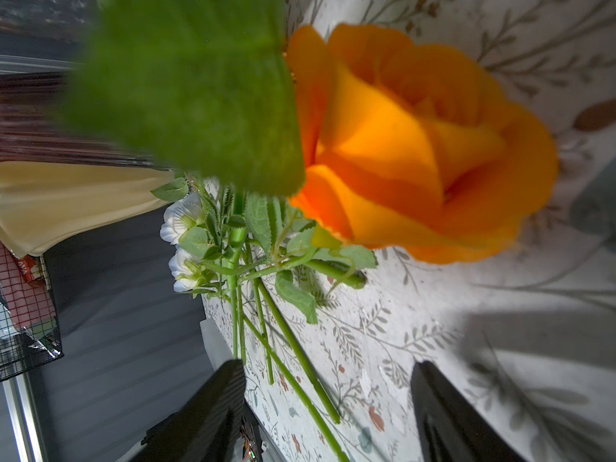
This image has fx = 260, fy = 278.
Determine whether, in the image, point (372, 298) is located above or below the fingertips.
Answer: above
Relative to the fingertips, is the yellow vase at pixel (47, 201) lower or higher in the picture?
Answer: higher
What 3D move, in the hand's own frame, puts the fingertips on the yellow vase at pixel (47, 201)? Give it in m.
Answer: 0.36 left, 0.03 down, 0.24 forward
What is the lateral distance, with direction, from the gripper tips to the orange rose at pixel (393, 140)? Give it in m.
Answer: 0.01 right
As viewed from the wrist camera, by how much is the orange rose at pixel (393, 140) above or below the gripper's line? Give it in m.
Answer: 0.08 up
